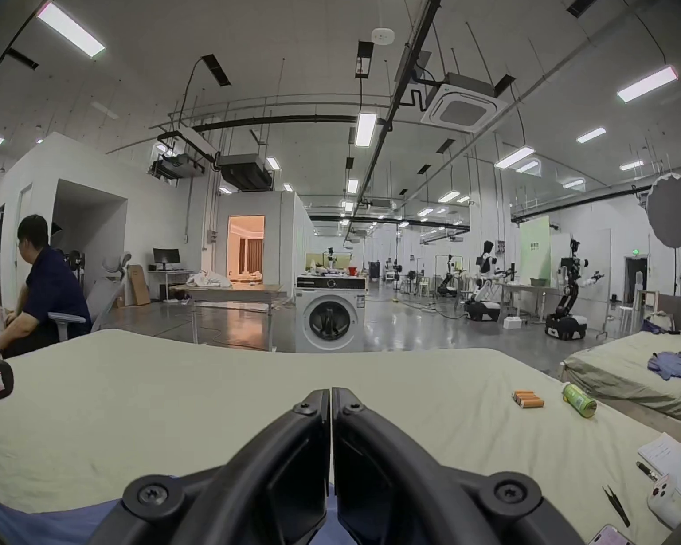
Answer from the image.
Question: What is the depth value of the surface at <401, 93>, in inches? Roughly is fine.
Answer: I'd say 125 inches.

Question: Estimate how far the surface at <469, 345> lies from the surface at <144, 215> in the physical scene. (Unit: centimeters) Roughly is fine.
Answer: Looks like 683 centimeters.

